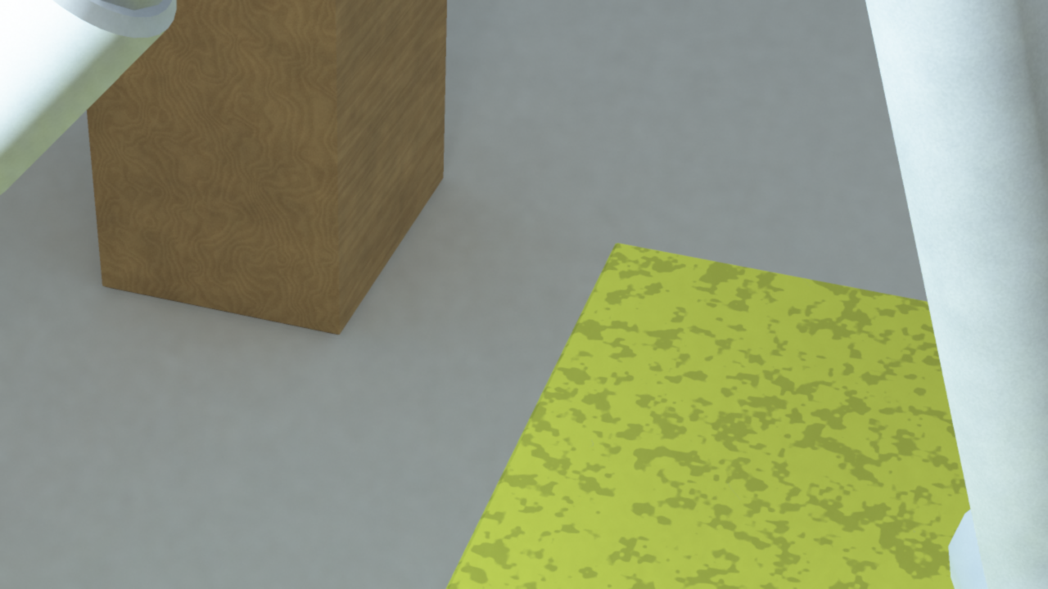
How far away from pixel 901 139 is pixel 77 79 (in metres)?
0.190

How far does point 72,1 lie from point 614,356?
2.060 ft

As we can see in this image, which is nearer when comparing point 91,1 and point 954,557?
point 91,1

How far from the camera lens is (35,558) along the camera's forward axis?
214.1 cm

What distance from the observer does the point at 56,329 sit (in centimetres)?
249.2

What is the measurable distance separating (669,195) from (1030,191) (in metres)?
2.357

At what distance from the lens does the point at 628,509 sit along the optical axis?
2.998 feet

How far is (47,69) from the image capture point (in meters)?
0.416

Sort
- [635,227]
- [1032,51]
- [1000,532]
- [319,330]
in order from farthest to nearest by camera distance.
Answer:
1. [635,227]
2. [319,330]
3. [1000,532]
4. [1032,51]

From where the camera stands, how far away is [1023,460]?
1.688ft

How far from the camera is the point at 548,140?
2937 mm

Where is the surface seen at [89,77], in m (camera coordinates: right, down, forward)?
(-0.091, -0.045, 0.423)

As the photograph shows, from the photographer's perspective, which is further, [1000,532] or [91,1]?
[1000,532]

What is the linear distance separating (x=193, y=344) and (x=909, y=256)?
3.135 ft

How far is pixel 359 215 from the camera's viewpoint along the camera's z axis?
2484 millimetres

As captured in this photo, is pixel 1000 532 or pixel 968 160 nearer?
pixel 968 160

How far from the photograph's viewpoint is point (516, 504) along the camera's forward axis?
913 millimetres

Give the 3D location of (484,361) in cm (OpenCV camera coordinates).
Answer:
(-4.8, 8.2, 247.1)

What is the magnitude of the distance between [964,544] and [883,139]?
8.021 feet

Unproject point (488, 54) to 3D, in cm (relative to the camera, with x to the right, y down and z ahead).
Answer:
(-5.5, -37.4, 315.6)

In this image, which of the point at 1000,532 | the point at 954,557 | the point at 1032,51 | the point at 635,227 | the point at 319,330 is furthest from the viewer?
the point at 635,227

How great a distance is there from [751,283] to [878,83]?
2.122 meters

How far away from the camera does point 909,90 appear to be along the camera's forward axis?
0.461m
